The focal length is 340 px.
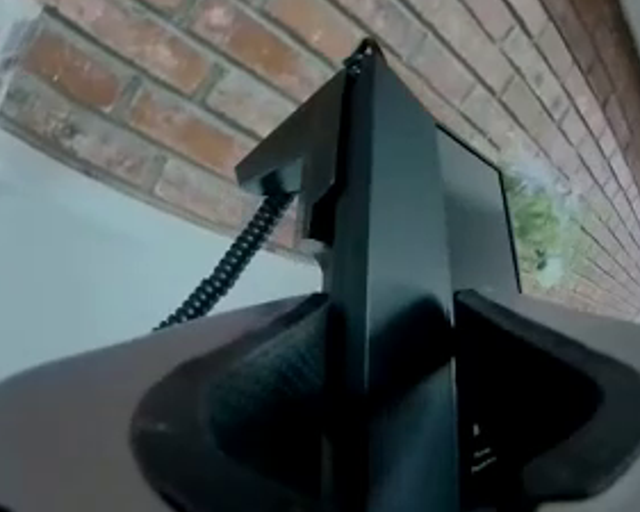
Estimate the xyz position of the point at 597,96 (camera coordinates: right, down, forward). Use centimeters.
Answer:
(58.3, -29.5, 52.0)

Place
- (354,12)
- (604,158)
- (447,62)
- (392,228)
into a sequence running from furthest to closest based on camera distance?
(604,158) > (447,62) > (354,12) > (392,228)

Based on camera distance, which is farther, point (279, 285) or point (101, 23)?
point (279, 285)

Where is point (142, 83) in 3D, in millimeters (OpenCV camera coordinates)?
(-190, -161, 313)

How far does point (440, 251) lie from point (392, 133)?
44mm

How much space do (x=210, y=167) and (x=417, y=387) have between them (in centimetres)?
35.0

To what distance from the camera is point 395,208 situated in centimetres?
10.8

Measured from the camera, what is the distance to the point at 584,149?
60.3 centimetres

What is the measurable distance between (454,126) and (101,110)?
45.6cm

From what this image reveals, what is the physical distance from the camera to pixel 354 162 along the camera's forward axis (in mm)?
108

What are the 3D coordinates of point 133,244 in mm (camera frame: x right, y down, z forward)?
(-188, -3, 348)

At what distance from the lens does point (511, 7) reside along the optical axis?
352mm

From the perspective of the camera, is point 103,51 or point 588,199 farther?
point 588,199

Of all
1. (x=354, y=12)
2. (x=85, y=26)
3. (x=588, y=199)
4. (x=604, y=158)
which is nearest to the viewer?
(x=85, y=26)

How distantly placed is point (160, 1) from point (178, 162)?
174 millimetres

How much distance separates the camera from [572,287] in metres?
0.999

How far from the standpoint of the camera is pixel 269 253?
490 millimetres

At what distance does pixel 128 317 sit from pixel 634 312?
8.784ft

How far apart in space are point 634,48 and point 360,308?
34.93 inches

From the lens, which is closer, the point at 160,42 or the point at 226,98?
the point at 160,42

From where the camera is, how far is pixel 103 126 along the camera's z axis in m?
0.330

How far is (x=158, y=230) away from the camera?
0.385 metres

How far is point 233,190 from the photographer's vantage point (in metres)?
0.419
